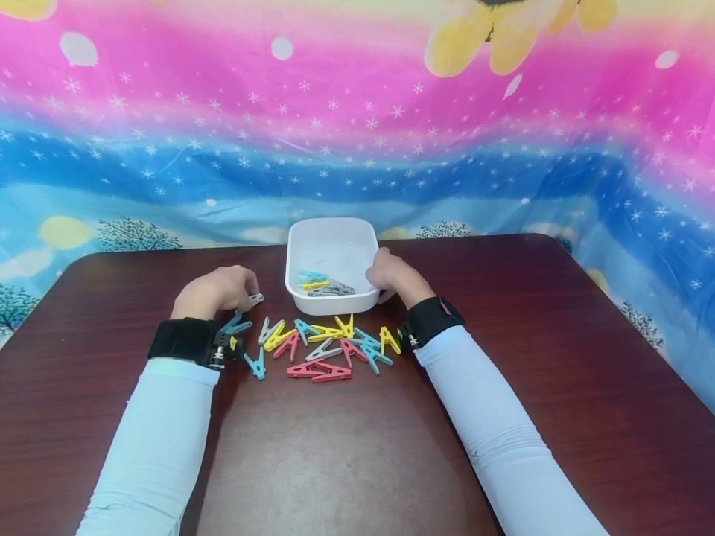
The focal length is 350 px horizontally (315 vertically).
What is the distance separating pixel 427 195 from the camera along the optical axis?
2.217 feet

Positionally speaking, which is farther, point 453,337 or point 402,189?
point 402,189

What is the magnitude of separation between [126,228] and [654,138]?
922 mm

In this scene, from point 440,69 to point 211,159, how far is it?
389 millimetres

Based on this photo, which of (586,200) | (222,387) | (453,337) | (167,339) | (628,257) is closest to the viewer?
(167,339)

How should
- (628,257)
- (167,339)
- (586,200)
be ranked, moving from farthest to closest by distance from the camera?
(586,200)
(628,257)
(167,339)

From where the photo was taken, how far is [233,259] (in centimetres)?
70.8

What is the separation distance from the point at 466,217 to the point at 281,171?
39.6 centimetres

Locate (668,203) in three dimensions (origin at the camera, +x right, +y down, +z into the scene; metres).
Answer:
(0.480, -0.110, 0.516)

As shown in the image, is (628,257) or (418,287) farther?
(628,257)

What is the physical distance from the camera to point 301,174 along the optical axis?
599 millimetres

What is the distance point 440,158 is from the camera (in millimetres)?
594

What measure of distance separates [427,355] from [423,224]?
0.380 meters

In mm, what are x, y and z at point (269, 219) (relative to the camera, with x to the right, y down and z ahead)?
(-169, -104, 688)

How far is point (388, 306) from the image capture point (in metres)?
0.594

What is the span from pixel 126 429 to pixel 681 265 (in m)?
0.746

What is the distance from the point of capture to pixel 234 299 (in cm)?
49.5

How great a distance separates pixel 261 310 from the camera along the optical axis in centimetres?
59.8

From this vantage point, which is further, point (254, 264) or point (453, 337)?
point (254, 264)

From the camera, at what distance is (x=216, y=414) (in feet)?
1.517

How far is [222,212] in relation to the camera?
0.652m

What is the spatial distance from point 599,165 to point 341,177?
51.5 centimetres

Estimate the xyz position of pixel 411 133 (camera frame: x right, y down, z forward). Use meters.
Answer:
(0.084, -0.233, 0.538)
